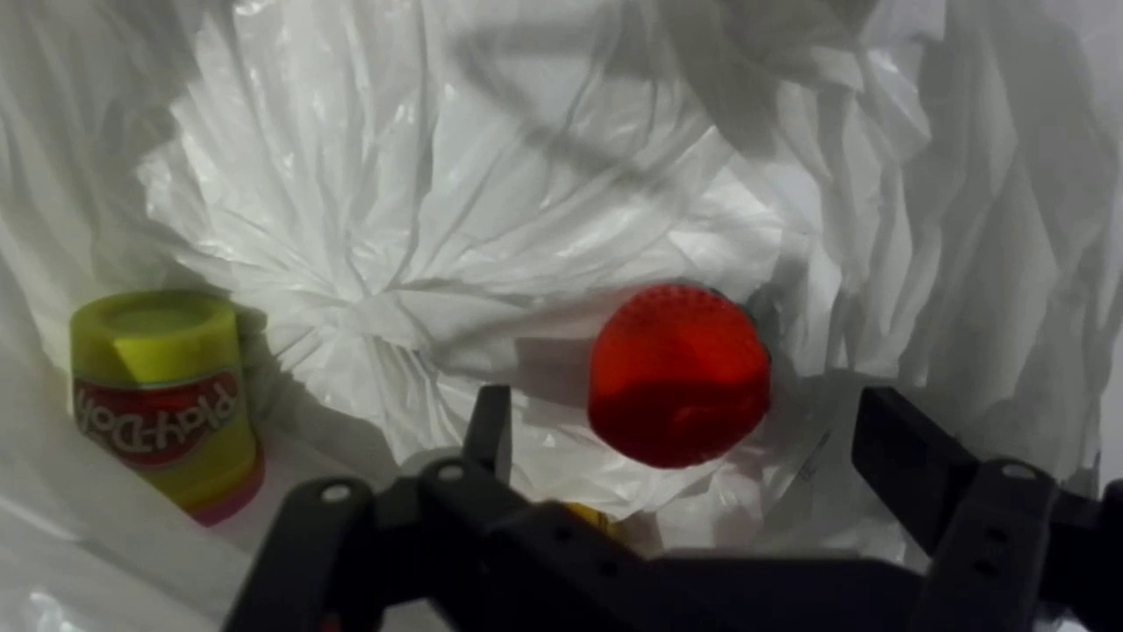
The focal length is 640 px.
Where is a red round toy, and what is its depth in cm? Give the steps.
Position in the image: (680, 377)
Opposite edges: (677, 468), (681, 285)
Size in the image = √((681 - 677)² + (468 - 285)²) = 183 px
Real size ≈ 4.5 cm
Distance from the camera = focal length · real size / size in the image = 640 · 4.5 / 183 = 15.7 cm
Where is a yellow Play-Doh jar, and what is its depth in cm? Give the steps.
Position in the image: (163, 387)
Opposite edges: (142, 291), (180, 508)
Size in the image = √((180 - 142)² + (508 - 291)²) = 220 px
Real size ≈ 6.1 cm
Distance from the camera = focal length · real size / size in the image = 640 · 6.1 / 220 = 17.7 cm
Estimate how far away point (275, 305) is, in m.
0.187
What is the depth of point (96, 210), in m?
0.178
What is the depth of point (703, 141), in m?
0.150
